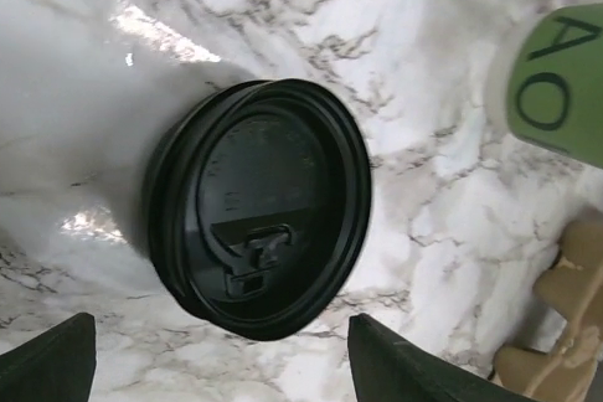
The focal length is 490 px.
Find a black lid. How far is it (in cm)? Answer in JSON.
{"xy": [259, 179], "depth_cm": 17.8}
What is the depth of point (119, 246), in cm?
18.6
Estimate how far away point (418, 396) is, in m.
0.088
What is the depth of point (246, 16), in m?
0.174
